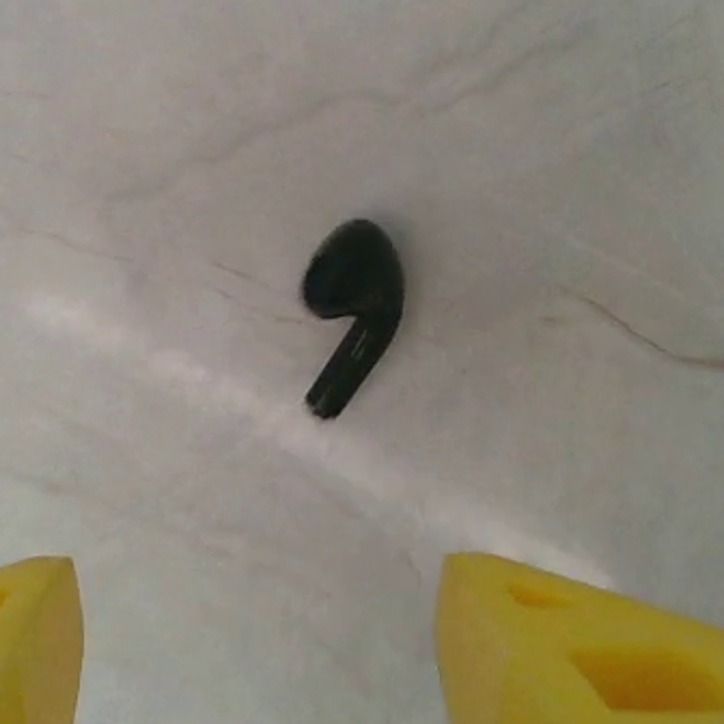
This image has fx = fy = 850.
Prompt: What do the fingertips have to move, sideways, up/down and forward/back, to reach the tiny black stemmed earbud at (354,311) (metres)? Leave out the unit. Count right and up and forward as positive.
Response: [+0.015, +0.014, +0.041]

